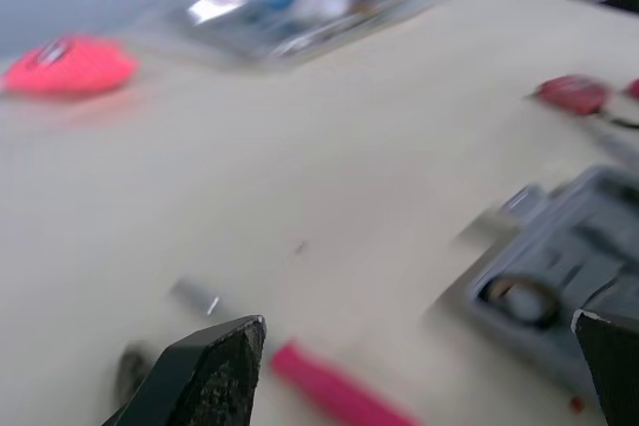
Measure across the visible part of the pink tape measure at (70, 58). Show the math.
Physical span ≈ 5.2 cm
Endpoints: (70, 34), (70, 94)
Apparent span = 94 - 34 = 60 px
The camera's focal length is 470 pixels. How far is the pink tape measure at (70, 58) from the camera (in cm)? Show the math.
Distance from the camera = focal length × physical span / apparent span = 470 × 5.2 / 60 = 40.7 cm
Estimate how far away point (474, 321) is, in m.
0.25
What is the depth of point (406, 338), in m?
0.24
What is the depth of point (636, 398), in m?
0.08
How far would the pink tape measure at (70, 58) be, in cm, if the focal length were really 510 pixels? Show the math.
Distance from the camera = focal length × physical span / apparent span = 510 × 5.2 / 60 = 44.2 cm
